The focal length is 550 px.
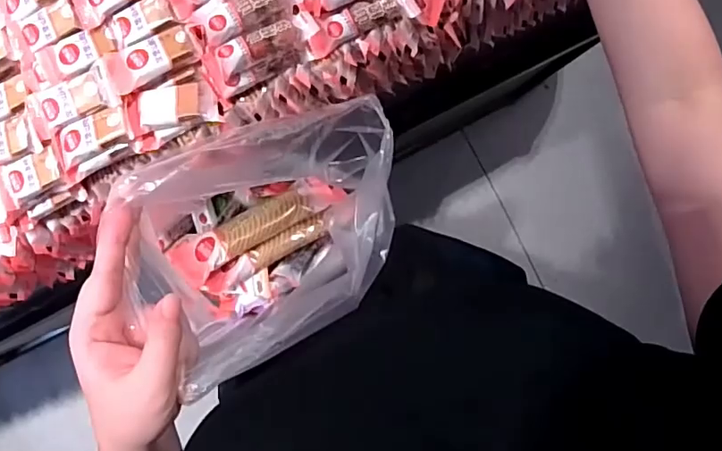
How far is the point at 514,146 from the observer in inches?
55.74

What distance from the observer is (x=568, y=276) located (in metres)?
1.41

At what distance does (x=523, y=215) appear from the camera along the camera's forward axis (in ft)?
4.66

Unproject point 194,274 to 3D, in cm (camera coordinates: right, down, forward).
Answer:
(-14.2, 4.3, 45.3)

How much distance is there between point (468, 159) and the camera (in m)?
1.41

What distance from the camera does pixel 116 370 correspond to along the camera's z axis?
25.2cm

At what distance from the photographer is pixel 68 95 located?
32.7cm

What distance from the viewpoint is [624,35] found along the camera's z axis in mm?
305

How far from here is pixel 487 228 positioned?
1413 millimetres

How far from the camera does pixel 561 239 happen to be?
55.54 inches

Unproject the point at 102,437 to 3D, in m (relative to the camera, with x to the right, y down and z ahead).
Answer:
(-0.142, 0.122, 0.267)

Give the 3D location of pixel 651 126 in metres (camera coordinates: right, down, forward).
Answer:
(0.186, -0.059, 0.311)
